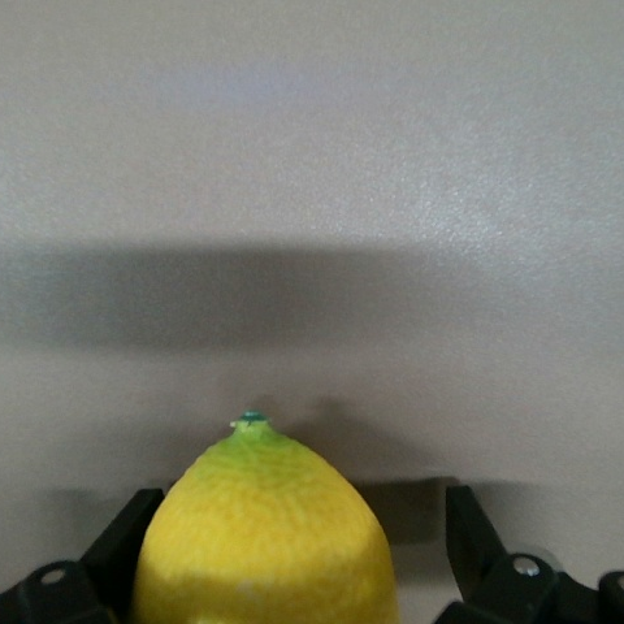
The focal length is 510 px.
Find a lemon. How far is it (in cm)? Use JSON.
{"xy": [260, 538], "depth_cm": 10.7}
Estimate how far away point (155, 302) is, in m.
0.140
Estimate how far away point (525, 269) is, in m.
0.137
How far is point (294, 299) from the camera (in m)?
0.140
